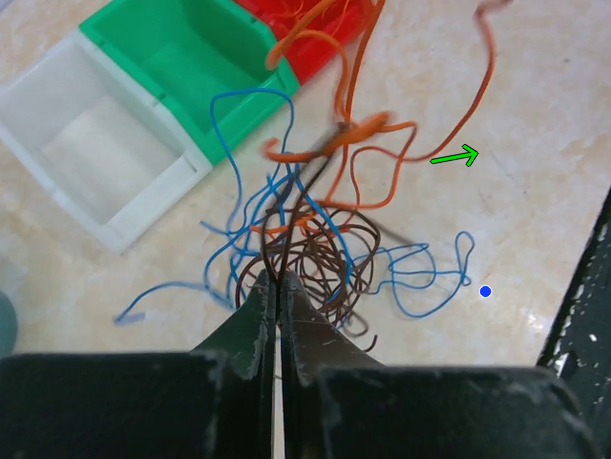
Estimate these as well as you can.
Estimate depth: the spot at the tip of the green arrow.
422mm
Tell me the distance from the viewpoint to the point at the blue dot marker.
378mm
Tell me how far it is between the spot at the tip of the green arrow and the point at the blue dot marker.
139mm
